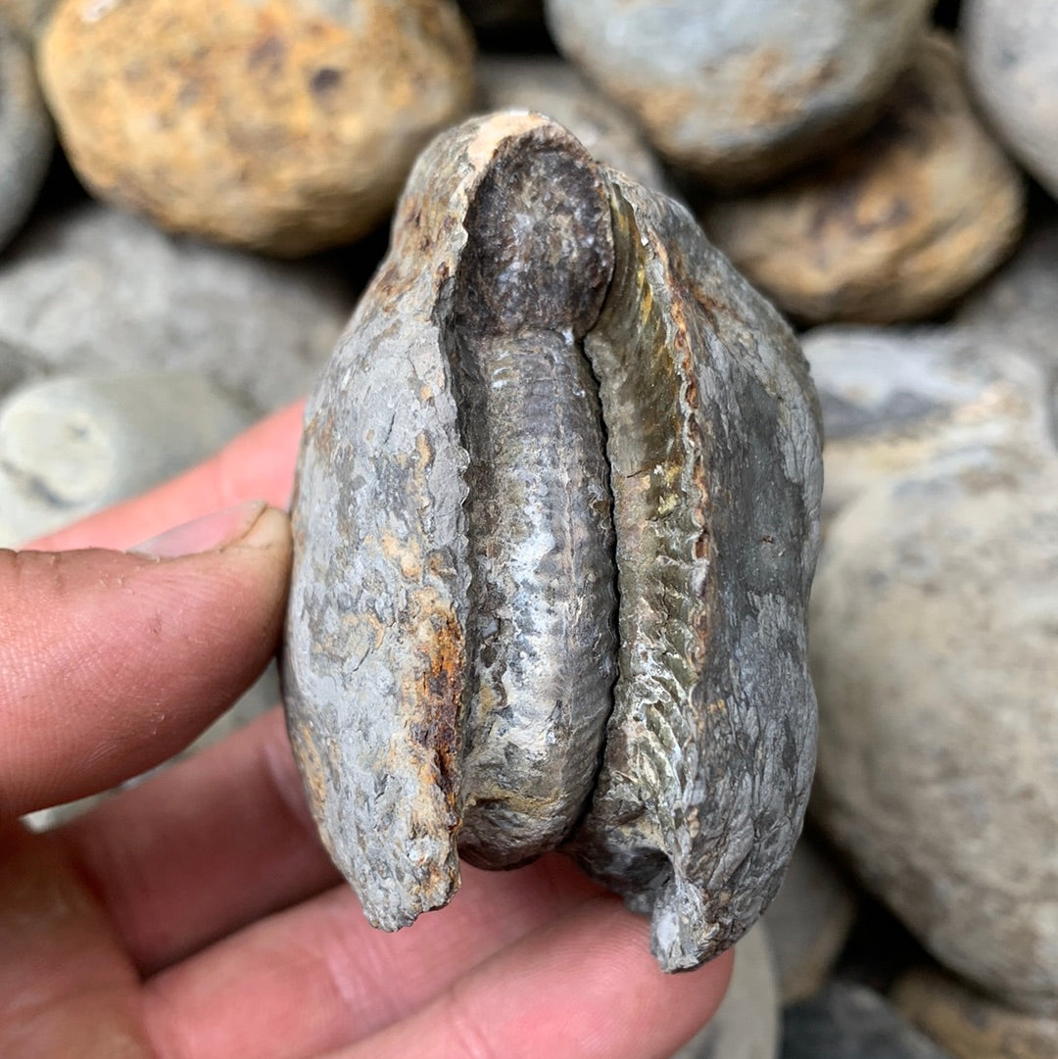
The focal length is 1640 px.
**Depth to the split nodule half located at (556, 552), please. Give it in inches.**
5.7 inches

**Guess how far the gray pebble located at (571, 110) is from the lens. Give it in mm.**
234 millimeters

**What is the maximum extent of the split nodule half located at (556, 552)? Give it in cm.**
7.6 centimeters

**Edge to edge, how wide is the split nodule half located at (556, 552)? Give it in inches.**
1.8 inches

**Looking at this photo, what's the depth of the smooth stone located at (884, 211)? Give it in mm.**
230 millimeters

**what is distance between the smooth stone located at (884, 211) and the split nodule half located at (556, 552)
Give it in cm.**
10.9 centimeters

